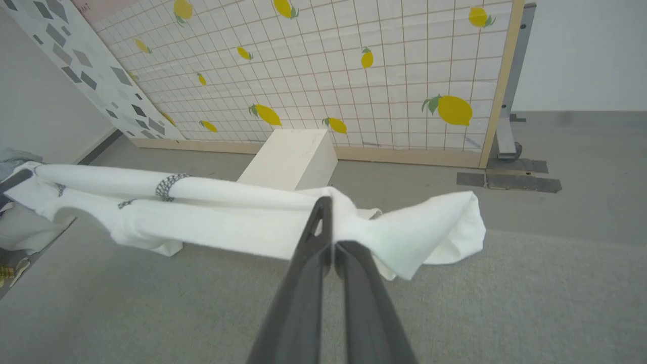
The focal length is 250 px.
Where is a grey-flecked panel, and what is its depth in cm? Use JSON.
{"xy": [86, 65], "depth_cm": 104.5}
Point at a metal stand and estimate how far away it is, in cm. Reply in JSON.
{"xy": [507, 126], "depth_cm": 72.3}
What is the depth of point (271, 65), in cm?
72.8
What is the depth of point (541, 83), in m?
0.678
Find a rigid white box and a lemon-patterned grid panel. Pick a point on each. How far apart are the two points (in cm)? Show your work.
Rigid white box: at (293, 156), depth ~ 79.6 cm
Lemon-patterned grid panel: at (353, 75), depth ~ 66.0 cm
Offset in the image plane ~ 26.8 cm
Depth offset = 79.6 - 66.0 = 13.6 cm
Total distance = sqrt(offset in the image plane**2 + depth offset**2) = sqrt(26.8**2 + 13.6**2) = 30.1 cm
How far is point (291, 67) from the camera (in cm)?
70.9
